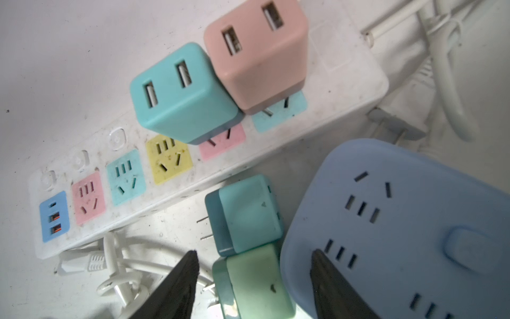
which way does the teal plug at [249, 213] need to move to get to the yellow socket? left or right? left
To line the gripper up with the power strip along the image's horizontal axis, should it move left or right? right
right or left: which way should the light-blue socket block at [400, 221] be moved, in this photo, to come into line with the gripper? left
